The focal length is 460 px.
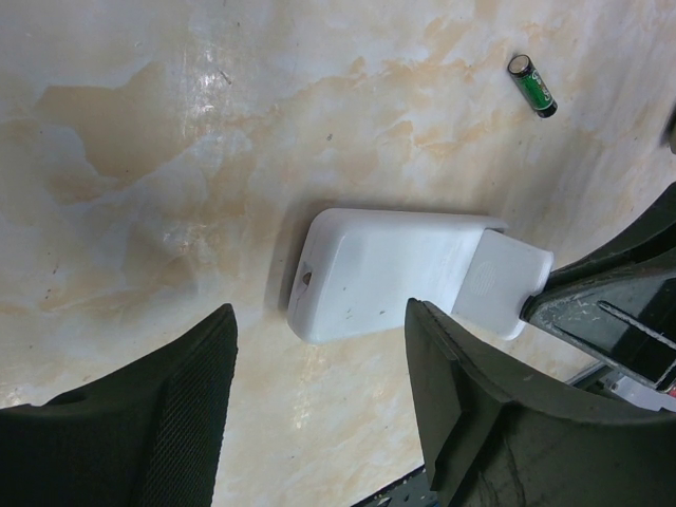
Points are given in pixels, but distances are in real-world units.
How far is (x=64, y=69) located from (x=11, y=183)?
0.102ft

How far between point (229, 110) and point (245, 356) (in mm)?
98

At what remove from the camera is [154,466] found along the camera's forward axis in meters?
0.074

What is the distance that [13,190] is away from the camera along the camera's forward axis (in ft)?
0.362

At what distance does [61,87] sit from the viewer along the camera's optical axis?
0.354ft

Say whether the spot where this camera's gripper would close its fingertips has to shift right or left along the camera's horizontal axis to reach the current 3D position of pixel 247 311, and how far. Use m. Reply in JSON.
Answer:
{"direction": "left", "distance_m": 0.031}

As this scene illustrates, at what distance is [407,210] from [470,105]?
0.055 metres

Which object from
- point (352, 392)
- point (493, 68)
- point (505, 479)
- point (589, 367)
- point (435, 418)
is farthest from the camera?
point (589, 367)

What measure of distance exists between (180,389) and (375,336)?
0.525 feet

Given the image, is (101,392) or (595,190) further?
(595,190)

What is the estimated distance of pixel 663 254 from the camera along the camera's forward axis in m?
0.220

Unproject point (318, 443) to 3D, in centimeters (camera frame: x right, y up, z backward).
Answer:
(-1.1, -10.3, -24.7)

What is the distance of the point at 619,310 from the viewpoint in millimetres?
221

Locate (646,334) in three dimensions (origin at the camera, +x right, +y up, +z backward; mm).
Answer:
(153, -40, -227)

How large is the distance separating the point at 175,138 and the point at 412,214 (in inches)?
4.01

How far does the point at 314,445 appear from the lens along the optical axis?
24.5cm

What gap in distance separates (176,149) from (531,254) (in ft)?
0.537

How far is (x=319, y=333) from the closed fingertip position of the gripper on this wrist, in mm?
32

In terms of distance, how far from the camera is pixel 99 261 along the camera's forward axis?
13.1 cm

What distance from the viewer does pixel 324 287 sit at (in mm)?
169

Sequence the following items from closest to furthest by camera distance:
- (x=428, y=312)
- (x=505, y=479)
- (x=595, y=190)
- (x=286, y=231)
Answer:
1. (x=505, y=479)
2. (x=428, y=312)
3. (x=286, y=231)
4. (x=595, y=190)

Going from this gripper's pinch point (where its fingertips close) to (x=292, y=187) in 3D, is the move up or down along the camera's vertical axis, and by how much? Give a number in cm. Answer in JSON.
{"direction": "up", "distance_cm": 4.3}

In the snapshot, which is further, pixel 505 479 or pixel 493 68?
pixel 493 68

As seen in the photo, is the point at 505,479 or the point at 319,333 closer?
the point at 505,479

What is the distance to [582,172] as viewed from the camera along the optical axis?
0.308 meters

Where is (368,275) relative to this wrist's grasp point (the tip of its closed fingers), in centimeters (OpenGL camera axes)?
(1.5, 1.1, -3.2)

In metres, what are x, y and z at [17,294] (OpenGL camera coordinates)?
(-0.087, -0.011, -0.121)
